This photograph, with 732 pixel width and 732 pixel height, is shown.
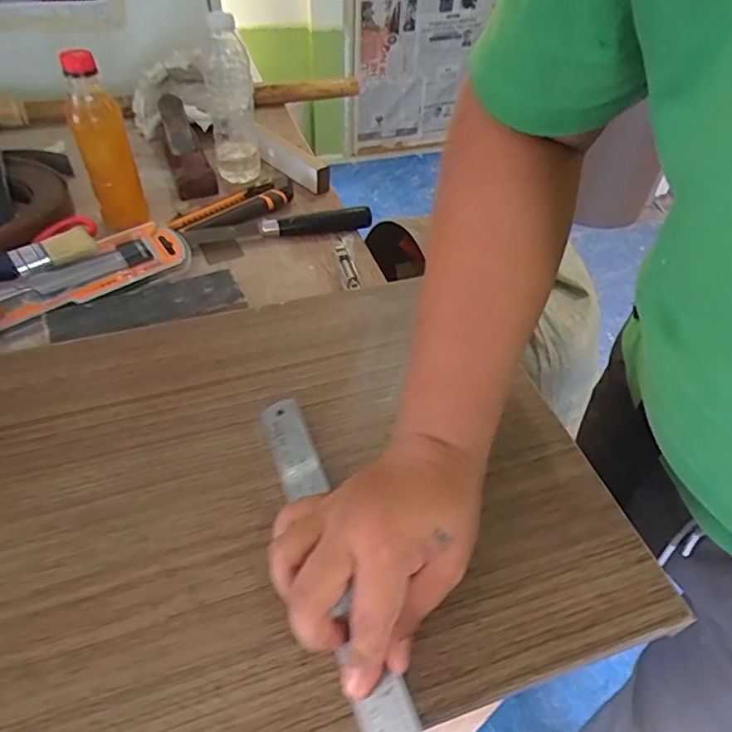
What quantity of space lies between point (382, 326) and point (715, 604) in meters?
0.352

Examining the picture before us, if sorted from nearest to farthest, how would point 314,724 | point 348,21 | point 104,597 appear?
point 314,724 < point 104,597 < point 348,21

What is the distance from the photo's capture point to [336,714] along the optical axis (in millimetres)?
285

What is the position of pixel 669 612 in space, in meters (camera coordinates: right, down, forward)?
(0.183, 0.149, 0.326)

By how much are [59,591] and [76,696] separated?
0.202ft

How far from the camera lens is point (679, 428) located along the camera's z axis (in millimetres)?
311

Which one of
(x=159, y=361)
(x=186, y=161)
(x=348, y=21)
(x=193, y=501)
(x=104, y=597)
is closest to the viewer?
(x=104, y=597)

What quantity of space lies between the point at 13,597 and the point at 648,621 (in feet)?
1.235

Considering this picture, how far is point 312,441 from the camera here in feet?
1.304

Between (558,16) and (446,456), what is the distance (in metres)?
0.228

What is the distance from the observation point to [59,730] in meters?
0.275

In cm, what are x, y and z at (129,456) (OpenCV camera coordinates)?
(-16.8, 6.5, 38.4)

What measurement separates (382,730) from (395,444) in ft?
0.491

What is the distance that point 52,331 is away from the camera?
0.484 m

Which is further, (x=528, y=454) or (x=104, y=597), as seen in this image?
(x=528, y=454)

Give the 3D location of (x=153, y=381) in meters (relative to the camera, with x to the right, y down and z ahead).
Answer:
(-0.169, 0.012, 0.429)

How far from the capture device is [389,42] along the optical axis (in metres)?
2.086

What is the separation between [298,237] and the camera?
0.619 m

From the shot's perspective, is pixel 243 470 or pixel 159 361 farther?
pixel 159 361

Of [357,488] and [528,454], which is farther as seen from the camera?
[528,454]

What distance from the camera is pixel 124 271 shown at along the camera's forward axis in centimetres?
53.8

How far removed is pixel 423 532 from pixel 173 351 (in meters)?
0.274

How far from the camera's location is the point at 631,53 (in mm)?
251
